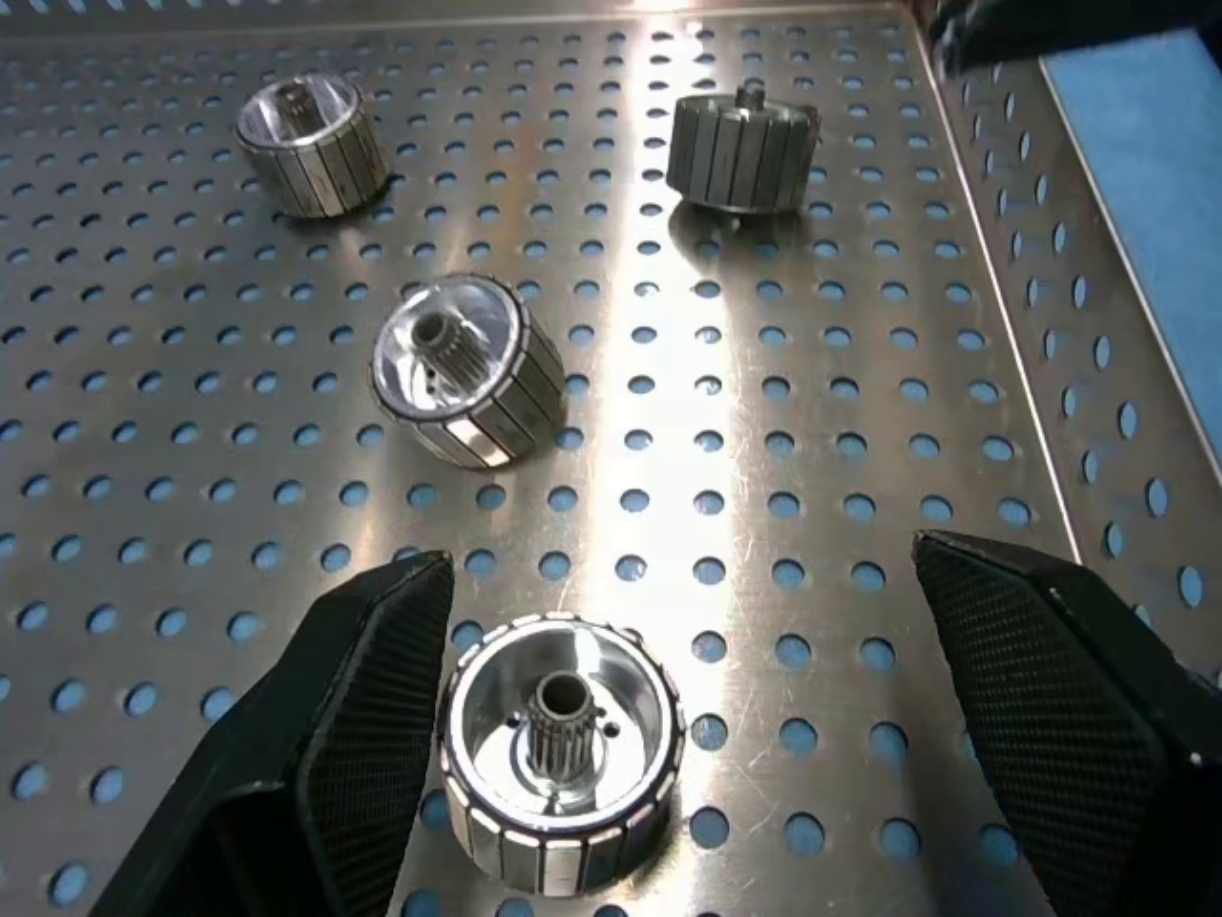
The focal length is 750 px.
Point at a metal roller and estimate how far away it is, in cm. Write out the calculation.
Pixel: (739, 148)
Edge pixels: (672, 135), (807, 162)
Apparent span = sqrt((807 - 672)**2 + (162 - 135)**2) = 138 px
Real span ~ 3.4 cm
Distance from the camera = focal length * real span / apparent span = 750 * 3.4 / 138 = 18.5 cm
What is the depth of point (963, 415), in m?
0.157
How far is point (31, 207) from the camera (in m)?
0.216
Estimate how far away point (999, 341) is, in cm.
16.8
